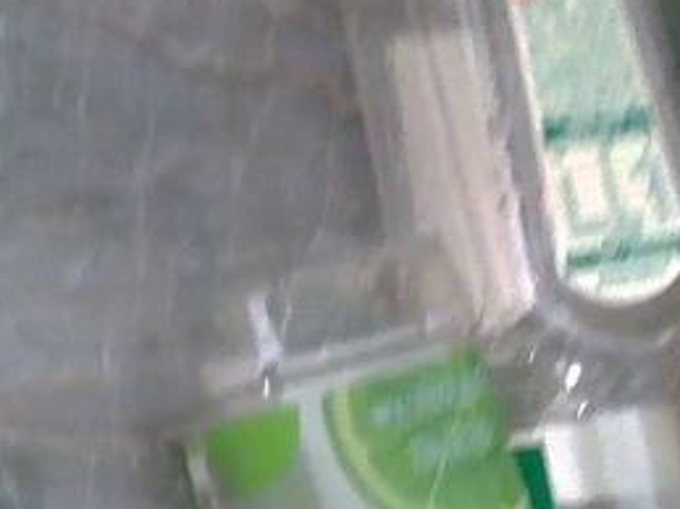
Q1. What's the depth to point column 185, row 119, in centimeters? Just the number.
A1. 24.5

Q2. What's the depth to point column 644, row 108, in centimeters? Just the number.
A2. 21.5

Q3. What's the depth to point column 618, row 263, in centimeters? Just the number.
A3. 20.7

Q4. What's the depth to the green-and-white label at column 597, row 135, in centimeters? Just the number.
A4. 21.0

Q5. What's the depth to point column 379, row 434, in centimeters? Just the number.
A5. 18.3

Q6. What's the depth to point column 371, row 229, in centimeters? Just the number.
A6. 25.4

